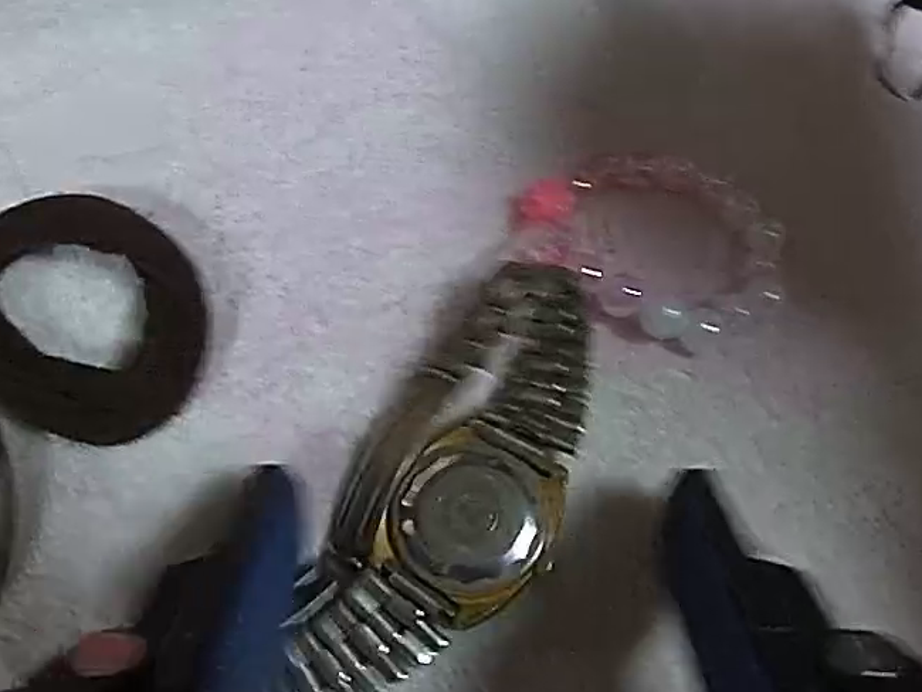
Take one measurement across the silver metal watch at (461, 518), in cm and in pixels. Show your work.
True size ≈ 3.2 cm
Endpoints: (350, 470), (549, 557)
Size in pixels = √((549 - 350)² + (557 - 470)²) = 217 px
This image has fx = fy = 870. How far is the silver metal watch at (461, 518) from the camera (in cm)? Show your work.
Depth = focal length · true size / size in pixels = 870 · 3.2 / 217 = 12.8 cm
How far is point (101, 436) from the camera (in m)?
0.125
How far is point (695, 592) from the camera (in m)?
0.097
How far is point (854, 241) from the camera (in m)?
0.170
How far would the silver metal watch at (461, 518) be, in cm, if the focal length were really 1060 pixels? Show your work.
Depth = focal length · true size / size in pixels = 1060 · 3.2 / 217 = 15.6 cm
